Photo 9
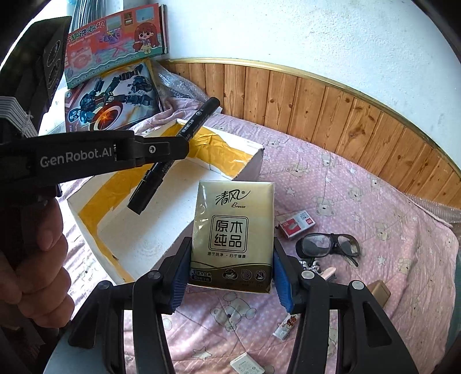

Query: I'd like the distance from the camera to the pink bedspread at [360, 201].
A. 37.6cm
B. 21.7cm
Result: A
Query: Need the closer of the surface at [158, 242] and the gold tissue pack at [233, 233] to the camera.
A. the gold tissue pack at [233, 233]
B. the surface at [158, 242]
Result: A
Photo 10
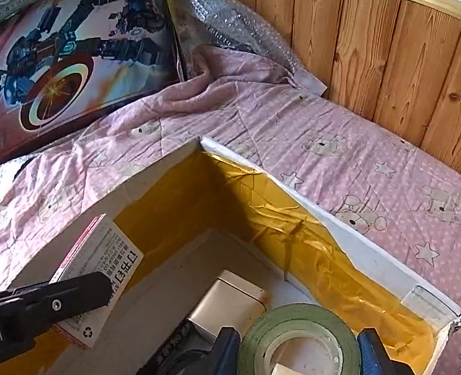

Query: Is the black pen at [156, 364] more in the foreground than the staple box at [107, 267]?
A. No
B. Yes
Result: A
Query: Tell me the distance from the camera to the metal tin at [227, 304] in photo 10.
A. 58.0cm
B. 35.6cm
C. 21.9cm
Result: C
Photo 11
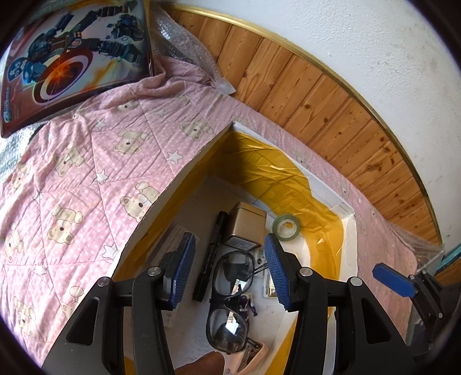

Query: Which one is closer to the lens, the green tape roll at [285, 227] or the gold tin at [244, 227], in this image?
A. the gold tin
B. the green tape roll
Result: A
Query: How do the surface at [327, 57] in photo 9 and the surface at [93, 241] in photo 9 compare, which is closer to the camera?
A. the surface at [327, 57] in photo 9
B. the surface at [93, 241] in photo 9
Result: B
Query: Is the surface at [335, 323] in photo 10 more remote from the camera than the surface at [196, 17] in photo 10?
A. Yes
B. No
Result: B
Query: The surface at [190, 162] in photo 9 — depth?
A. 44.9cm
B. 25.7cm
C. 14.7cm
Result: A
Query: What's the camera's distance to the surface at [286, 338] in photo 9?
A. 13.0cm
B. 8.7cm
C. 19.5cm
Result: C
